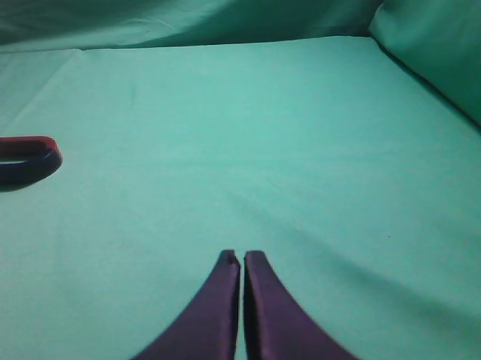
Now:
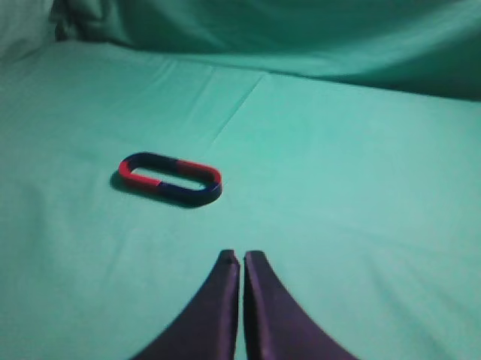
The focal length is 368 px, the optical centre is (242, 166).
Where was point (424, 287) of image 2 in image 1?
[283, 192]
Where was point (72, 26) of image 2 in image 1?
out of view
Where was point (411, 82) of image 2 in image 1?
[233, 34]
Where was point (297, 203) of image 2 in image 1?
[130, 155]
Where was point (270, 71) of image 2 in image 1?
[81, 48]
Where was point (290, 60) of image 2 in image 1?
[103, 32]
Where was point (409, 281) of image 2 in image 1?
[268, 191]
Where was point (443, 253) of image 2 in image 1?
[295, 157]
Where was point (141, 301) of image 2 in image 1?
out of view
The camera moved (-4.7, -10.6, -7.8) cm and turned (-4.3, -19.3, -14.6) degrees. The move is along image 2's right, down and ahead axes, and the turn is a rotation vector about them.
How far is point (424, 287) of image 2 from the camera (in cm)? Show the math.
Match in image 1: (283, 192)
Lens distortion: small
Corrected for the turn = (283, 192) rotated by (4.3, 19.3, 14.6) degrees = (412, 193)
Shift in y = 193 - 287 = -94 px
Pixels from centre = 193 - 166 = 27 px
Depth = (focal length · move down - pixels from centre · move ahead) / shift = (368 · (-10.6) - 27 · (-7.8)) / (-94) = (-3900.8 - (-210.6)) / (-94) = -3690.2 / (-94) = 39.3 cm
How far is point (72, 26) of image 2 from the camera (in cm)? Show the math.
Match in image 1: out of view, so can't triangulate
Depth ≈ 101.2 cm
